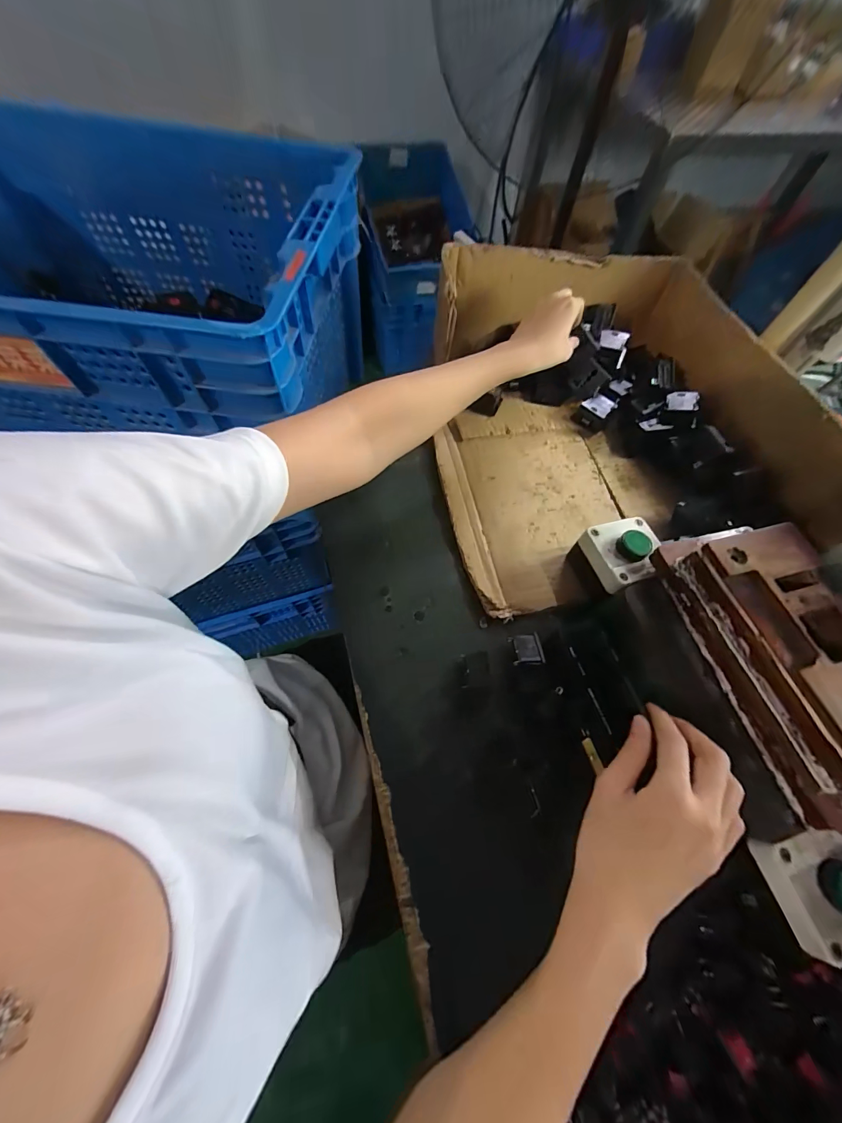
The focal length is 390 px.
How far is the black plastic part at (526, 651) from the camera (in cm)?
35.9
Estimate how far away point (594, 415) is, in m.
0.490
